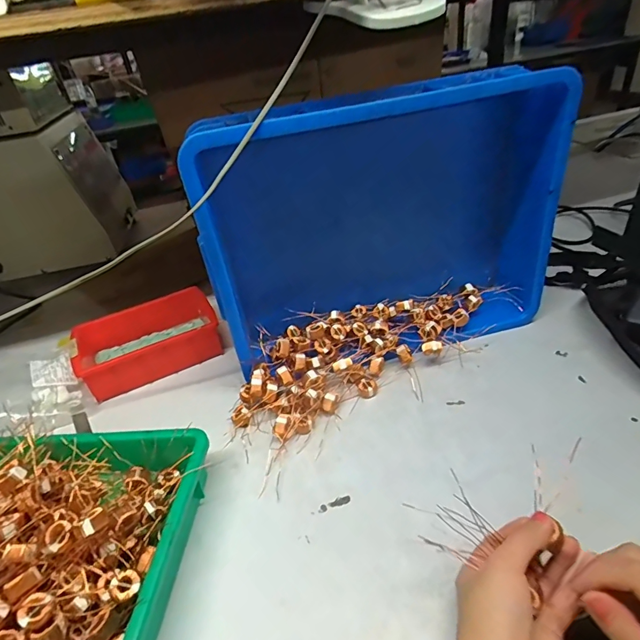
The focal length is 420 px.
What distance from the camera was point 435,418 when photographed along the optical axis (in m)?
0.495

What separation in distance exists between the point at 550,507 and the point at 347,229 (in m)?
0.394

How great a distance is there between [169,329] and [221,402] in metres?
0.155

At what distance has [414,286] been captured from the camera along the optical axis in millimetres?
618

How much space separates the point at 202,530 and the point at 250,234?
0.347m

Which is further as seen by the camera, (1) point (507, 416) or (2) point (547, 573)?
(1) point (507, 416)

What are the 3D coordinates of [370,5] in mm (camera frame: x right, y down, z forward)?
(46, -291, 387)

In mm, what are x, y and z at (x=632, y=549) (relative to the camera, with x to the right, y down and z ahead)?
(202, 149, 271)

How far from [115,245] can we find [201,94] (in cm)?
36.4

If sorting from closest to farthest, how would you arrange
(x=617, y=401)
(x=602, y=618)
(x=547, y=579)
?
1. (x=602, y=618)
2. (x=547, y=579)
3. (x=617, y=401)

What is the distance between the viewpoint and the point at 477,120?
20.57 inches

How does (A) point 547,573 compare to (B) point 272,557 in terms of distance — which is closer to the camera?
(A) point 547,573

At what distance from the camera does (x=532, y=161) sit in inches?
20.04

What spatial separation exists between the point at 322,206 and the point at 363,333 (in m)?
0.178

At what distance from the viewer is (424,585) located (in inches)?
13.80

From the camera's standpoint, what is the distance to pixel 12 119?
2.432 feet

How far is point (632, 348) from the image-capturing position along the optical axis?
0.496 m

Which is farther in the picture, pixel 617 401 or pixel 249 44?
pixel 249 44

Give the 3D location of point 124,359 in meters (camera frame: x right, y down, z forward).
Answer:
(-0.273, 0.056, 0.584)

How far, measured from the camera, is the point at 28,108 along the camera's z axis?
2.436 feet

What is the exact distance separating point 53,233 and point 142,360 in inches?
17.74

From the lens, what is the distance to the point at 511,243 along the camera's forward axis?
1.925 feet

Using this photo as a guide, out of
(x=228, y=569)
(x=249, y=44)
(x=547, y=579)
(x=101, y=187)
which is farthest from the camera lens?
(x=101, y=187)
